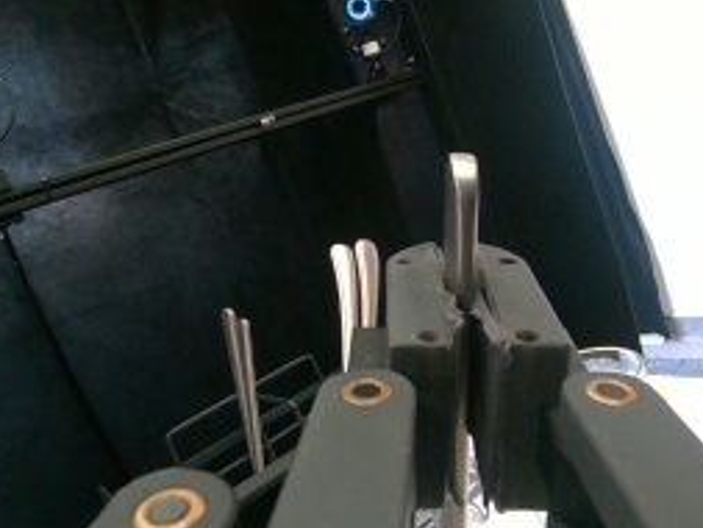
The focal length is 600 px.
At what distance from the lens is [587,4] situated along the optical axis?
1731mm

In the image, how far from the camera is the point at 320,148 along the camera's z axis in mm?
1450

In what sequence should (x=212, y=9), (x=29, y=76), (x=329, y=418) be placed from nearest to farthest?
(x=329, y=418) → (x=29, y=76) → (x=212, y=9)

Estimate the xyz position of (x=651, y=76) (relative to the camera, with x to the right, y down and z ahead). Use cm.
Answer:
(86.3, -54.0, 166.3)

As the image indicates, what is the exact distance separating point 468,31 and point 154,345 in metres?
1.026

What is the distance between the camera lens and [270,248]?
135.8 cm

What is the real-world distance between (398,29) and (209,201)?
2.161 ft

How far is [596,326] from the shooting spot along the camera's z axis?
151.2 centimetres

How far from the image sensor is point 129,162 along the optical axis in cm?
114.2

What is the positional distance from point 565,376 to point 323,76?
1460mm

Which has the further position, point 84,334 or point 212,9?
point 212,9

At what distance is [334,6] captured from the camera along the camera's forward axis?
4.819 feet

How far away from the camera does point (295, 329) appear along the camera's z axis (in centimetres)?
138.4

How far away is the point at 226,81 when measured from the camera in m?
1.334

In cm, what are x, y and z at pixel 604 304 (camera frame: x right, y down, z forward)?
(63.7, 10.1, 147.2)

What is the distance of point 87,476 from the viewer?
45.38 inches

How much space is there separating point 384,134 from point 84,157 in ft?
2.358

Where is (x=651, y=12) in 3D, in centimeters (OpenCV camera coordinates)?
(83.1, -69.7, 160.0)

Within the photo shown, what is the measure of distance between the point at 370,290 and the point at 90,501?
93.9 centimetres

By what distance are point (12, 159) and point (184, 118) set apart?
1.076ft

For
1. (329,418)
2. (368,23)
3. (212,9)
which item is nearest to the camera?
(329,418)

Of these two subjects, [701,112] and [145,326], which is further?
[701,112]

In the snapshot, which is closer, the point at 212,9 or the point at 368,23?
the point at 212,9
